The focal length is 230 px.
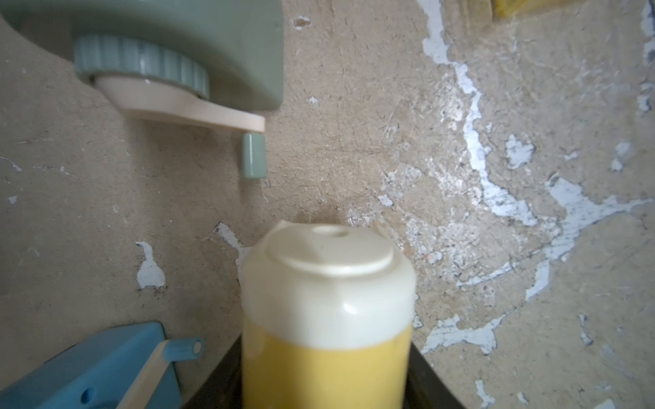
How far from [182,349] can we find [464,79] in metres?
0.20

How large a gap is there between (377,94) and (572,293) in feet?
0.47

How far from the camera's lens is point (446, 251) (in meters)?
0.13

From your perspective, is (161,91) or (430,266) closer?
(161,91)

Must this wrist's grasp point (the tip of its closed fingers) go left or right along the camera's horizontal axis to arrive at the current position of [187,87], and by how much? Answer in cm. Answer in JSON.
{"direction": "left", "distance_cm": 4.1}

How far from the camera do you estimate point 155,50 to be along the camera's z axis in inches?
2.33

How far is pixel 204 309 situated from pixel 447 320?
0.15 m

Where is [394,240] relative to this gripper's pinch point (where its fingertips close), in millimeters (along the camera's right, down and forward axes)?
(39, -29, 34)

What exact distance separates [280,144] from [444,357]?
14.8cm

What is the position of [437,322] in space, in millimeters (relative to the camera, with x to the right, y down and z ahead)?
(64, 65, 130)

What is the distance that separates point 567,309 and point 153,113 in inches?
8.04

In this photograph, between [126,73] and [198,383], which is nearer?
[126,73]

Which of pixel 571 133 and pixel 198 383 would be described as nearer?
pixel 571 133

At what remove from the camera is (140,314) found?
156 mm

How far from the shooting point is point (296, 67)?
0.412 feet

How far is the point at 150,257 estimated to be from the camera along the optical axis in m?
0.15

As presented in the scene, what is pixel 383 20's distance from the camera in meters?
0.12

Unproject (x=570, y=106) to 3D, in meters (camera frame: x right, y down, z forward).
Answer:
(0.120, -0.043, 0.111)

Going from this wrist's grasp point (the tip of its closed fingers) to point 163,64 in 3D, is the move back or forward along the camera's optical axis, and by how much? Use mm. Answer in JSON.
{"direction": "back", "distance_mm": 34}

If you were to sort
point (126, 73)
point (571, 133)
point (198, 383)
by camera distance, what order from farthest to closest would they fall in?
point (198, 383)
point (571, 133)
point (126, 73)

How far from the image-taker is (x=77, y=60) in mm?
58

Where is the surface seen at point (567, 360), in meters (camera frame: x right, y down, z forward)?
(0.131, 0.081, 0.124)

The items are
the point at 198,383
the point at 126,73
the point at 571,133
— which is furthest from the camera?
the point at 198,383

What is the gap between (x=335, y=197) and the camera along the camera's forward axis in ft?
0.43

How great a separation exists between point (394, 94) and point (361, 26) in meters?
0.04

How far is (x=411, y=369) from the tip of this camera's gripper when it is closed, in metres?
0.03

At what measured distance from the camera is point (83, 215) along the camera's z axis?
0.501ft
